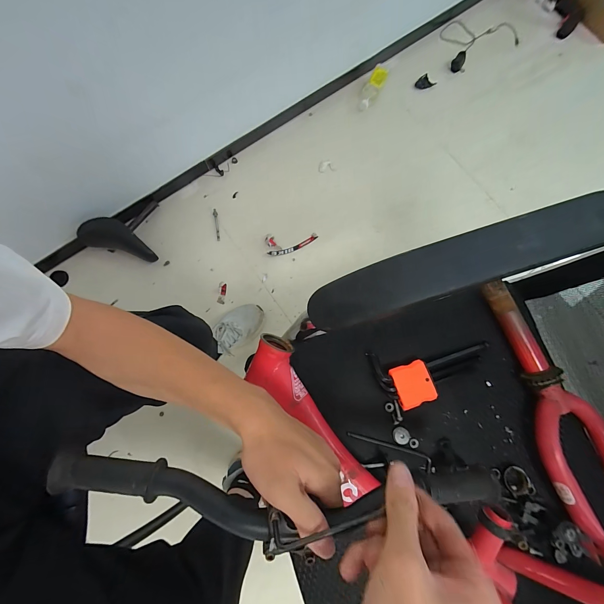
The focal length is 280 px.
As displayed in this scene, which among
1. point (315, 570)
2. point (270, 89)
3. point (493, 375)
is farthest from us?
point (270, 89)

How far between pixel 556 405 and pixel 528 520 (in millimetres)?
149

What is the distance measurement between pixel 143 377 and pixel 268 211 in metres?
0.78

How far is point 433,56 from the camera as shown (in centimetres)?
102.4

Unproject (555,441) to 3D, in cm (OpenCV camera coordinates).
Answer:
(32.8, 18.1, 36.5)

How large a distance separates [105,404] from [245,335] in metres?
0.43

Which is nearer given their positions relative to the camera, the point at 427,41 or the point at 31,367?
the point at 31,367

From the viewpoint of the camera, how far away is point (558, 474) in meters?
0.36

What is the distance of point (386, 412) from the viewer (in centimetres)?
39.0

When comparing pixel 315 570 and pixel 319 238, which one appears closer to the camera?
pixel 315 570

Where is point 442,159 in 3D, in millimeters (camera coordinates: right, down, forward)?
(485, -494, 985)

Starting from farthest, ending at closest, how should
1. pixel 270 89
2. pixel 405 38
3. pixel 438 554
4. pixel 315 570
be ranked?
pixel 405 38, pixel 270 89, pixel 315 570, pixel 438 554

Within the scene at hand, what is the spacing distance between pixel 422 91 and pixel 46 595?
148.6cm

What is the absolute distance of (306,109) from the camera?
1009 mm

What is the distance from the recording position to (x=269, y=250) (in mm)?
907

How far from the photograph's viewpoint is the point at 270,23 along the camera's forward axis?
0.55 meters

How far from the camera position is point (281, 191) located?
37.99 inches

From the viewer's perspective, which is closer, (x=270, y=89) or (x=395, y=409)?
(x=395, y=409)

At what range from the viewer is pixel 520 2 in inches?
41.70

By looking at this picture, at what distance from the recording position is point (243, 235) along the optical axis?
36.38 inches

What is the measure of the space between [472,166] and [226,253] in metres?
0.87

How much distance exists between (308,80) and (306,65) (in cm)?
8.1

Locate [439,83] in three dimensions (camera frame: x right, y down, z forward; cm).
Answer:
(49.3, -78.9, 102.5)
